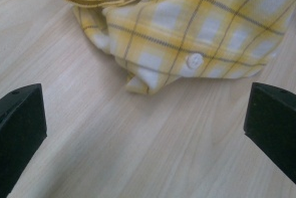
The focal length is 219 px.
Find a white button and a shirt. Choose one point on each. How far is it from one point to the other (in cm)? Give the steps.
White button: pixel (194, 60), depth ≈ 13.5 cm
Shirt: pixel (192, 12), depth ≈ 11.8 cm
Offset across the image ≈ 2.6 cm
Depth offset = 13.5 - 11.8 = 1.7 cm
Straight-line distance = √(offset across the image² + depth offset²) = √(2.6² + 1.7²) = 3.1 cm
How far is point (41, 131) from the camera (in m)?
0.089
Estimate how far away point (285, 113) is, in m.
0.073
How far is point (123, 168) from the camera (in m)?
0.140
